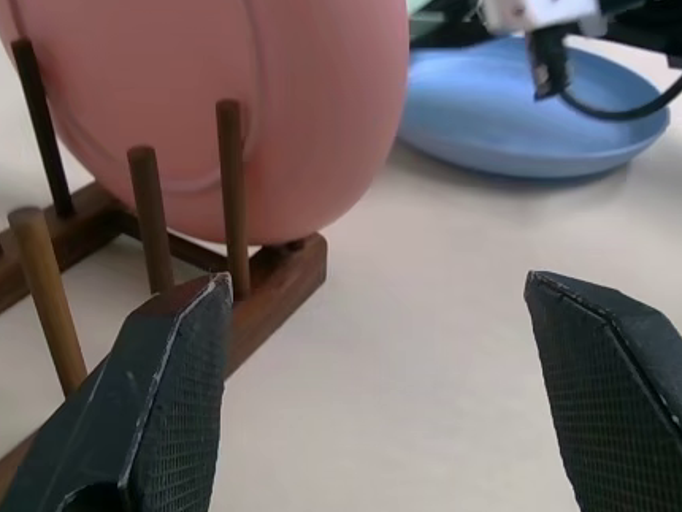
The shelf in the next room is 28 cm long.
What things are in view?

Wooden rack, pink plate, blue plate, gripper jaws, white and black device with a cable

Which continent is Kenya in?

Kenya is in Africa.

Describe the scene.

A pink plate stands in a dark wooden rack with upright pegs on a pale surface. A blue plate lies on the surface farther back, with a blurry white and black device and a cable above it. Two dark, textured gripper jaws are open in the foreground.

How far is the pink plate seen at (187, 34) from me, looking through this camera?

~19.8cm

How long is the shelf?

28 cm

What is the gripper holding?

The gripper isn't holding anything; its jaws are open.

